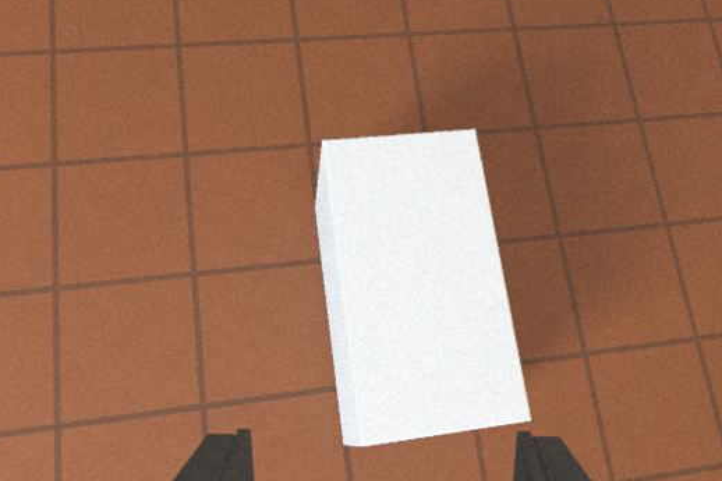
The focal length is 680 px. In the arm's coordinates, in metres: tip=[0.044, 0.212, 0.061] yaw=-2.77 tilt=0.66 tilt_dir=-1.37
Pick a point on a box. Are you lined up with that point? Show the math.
Box: at (414, 289)
Going straight down, the gripper lands at: (325, 450)
Gap right in the image: about 0.020 m
Gap up in the image: about 0.044 m
Image right, in the arm's axes = (cos(yaw), sin(yaw)) = (cos(-2.77), sin(-2.77)) = (-0.932, -0.363)
Image up, in the arm's axes = (-sin(yaw), cos(yaw)) = (0.363, -0.932)
Move = gap right * image right + gap up * image up = 0.020 * (-0.932, -0.363) + 0.044 * (0.363, -0.932) = (-0.003, -0.048) m
Goal = tip + move = (0.044, 0.212) + (-0.003, -0.048) = (0.041, 0.164) m
Distance to move = sqrt((-0.003)^2 + (-0.048)^2) = 0.048 m
Lined up (within 0.02 m)? 0.048 >= 0.02, so no
